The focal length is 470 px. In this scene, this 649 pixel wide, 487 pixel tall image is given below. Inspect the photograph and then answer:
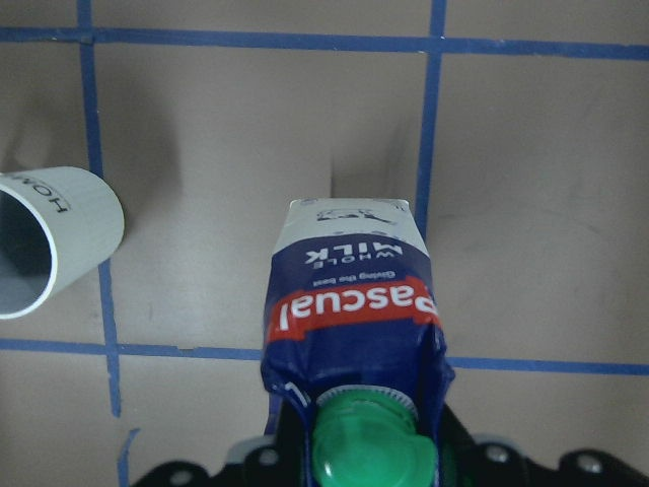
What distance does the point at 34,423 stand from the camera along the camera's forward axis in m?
0.41

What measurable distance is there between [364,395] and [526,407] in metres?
0.32

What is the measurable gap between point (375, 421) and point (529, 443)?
1.129 feet

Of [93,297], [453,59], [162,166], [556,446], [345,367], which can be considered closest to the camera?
[345,367]

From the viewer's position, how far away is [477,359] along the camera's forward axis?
38.1cm

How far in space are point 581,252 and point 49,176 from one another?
14.99 inches

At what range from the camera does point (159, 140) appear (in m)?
0.34

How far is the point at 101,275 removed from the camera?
370 mm

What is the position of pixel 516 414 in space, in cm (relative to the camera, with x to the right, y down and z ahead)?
(15.6, 14.6, 39.3)

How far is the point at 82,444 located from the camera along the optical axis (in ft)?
1.34

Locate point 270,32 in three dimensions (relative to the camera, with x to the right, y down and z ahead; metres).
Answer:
(-0.041, -0.142, 0.321)

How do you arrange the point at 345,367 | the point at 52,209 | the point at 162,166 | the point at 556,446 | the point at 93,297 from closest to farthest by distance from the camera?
the point at 345,367 < the point at 52,209 < the point at 162,166 < the point at 93,297 < the point at 556,446

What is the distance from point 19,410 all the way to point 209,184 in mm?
265

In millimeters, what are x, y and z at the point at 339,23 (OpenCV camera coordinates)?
(6, -147, 319)

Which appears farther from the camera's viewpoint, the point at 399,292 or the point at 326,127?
the point at 326,127

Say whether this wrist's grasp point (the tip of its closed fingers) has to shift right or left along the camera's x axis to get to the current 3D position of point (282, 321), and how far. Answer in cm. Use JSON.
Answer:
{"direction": "left", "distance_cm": 2.5}

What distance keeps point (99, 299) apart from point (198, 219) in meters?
0.11

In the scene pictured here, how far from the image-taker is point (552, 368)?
1.253 ft

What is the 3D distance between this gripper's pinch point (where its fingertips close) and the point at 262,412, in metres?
0.26

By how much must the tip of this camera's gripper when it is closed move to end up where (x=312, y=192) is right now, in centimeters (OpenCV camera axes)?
(-2.4, -9.6, 18.9)

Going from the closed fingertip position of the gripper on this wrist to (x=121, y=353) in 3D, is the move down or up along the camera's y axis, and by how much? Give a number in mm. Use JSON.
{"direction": "down", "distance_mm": 33}

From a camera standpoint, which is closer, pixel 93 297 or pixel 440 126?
pixel 440 126

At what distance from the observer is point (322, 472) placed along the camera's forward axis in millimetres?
123

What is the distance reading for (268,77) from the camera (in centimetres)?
32.9

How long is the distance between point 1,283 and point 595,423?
0.47 meters

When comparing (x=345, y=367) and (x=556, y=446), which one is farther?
(x=556, y=446)

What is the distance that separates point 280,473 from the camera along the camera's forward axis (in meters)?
0.11
